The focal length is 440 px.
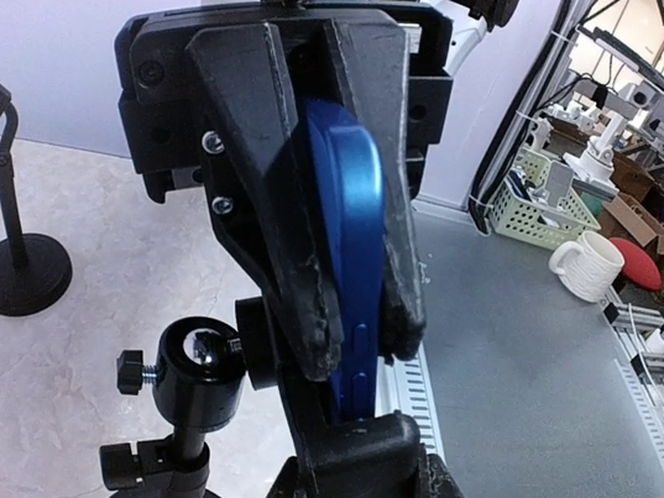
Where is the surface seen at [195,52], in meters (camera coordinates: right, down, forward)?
(-0.031, -0.044, 0.088)

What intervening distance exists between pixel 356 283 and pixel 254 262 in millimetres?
44

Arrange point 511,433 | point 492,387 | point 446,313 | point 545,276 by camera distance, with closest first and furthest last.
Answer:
point 511,433
point 492,387
point 446,313
point 545,276

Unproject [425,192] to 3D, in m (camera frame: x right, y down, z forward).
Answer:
(0.165, -0.101, 0.755)

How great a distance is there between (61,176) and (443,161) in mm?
604

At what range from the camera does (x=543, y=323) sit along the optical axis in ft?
1.892

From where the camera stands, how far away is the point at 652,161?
10.485 ft

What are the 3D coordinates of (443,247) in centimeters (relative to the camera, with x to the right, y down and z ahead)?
(16.9, -0.2, 65.1)

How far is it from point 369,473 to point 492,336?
1.631 feet

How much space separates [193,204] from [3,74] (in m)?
0.463

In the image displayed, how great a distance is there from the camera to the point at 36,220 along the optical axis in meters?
0.456

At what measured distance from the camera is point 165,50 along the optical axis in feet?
0.316

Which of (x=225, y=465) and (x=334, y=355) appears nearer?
(x=334, y=355)

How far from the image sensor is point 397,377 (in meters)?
0.435

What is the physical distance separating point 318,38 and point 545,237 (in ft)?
2.417

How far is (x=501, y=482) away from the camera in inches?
14.22

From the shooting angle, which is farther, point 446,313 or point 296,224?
point 446,313

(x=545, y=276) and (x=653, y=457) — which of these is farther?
(x=545, y=276)

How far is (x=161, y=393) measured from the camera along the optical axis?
0.411ft

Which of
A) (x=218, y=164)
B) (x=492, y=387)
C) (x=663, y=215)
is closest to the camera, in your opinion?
(x=218, y=164)

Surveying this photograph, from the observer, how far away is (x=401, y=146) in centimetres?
8.4

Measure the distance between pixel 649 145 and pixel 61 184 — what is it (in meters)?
4.304

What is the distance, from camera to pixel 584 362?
532mm
